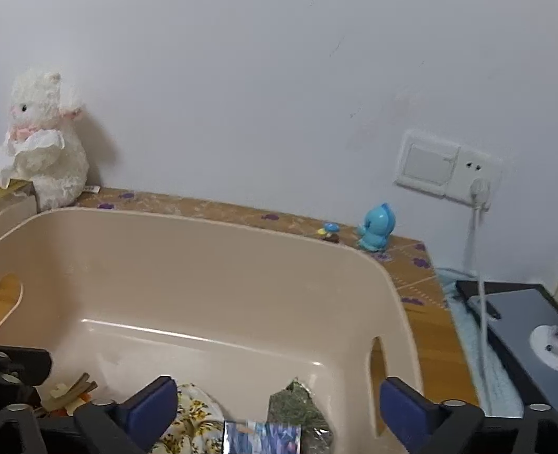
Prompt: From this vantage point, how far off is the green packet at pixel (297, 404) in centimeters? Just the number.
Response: 26.7

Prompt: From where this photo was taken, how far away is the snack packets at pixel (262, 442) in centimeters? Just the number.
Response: 21.7

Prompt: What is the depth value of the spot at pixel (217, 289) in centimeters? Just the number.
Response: 33.1

